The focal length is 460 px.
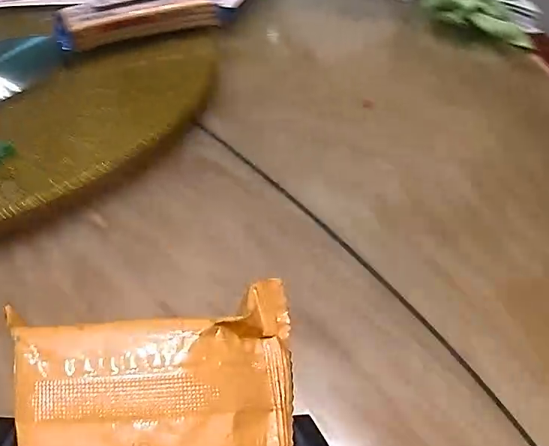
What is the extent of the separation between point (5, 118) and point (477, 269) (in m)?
0.260

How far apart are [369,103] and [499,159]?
0.089m

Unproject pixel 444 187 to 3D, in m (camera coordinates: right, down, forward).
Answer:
(0.093, -0.022, 0.239)

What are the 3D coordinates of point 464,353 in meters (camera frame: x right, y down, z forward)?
(0.079, 0.047, 0.170)

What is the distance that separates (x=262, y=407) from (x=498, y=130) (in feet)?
0.890

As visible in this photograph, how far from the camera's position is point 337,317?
6.93 inches

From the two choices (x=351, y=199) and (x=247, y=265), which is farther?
(x=351, y=199)

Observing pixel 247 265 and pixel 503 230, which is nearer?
pixel 247 265

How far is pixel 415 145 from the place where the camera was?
0.857ft

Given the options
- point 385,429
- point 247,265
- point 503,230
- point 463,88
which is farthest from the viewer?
point 463,88

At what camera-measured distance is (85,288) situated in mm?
174

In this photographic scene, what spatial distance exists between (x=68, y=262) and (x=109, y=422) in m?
0.111

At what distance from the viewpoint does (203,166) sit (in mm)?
232

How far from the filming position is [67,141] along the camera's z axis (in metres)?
0.215

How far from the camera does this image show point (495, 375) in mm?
164

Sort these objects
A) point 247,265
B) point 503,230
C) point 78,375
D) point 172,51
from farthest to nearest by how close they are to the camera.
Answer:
point 172,51, point 503,230, point 247,265, point 78,375

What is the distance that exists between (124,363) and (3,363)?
8.7 cm

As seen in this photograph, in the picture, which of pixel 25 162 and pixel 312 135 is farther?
pixel 312 135

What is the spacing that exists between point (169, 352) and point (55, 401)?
1.13 inches

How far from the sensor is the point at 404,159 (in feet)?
0.823

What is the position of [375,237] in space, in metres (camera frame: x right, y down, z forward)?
(0.046, 0.006, 0.207)

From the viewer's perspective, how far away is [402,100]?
0.296m

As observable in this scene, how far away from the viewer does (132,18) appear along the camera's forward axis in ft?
0.909
